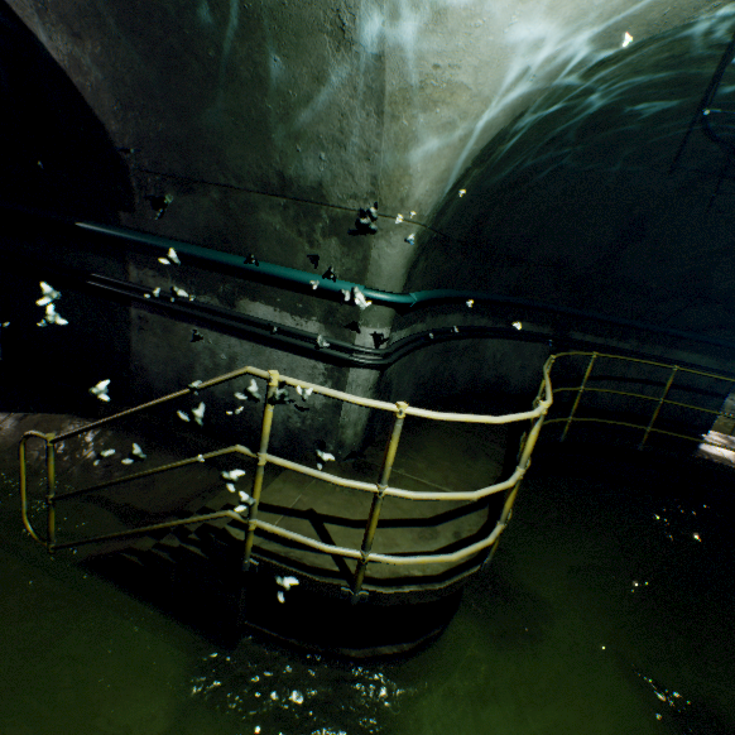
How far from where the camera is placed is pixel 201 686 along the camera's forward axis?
2.72m

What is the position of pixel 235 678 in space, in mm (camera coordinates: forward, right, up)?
(2791, -911, -2129)

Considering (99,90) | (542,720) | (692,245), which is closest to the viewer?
(542,720)

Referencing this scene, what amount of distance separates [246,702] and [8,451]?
141 inches

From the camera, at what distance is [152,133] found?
3423 millimetres

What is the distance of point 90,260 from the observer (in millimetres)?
4225

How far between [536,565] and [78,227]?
19.9 feet

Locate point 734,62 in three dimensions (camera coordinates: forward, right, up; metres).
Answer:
(2.93, 2.61, 2.18)

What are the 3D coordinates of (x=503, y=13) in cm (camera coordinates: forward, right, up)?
(217, 73, 192)

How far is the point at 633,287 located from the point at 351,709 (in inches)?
278

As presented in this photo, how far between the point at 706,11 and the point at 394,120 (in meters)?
1.99

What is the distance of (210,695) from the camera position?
8.81ft

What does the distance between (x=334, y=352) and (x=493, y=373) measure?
4.20 meters

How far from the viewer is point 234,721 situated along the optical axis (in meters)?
2.58

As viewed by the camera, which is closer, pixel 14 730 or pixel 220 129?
pixel 14 730

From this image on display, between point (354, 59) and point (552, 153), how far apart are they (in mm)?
2736

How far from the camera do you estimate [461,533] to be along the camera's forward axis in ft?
10.7

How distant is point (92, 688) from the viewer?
8.41 feet

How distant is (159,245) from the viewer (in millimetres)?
3727

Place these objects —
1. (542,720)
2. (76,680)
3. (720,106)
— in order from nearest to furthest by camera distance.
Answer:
(76,680), (542,720), (720,106)

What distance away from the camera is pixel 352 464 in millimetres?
3895

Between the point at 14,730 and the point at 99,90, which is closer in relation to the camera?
the point at 14,730

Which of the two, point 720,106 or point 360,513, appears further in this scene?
point 720,106
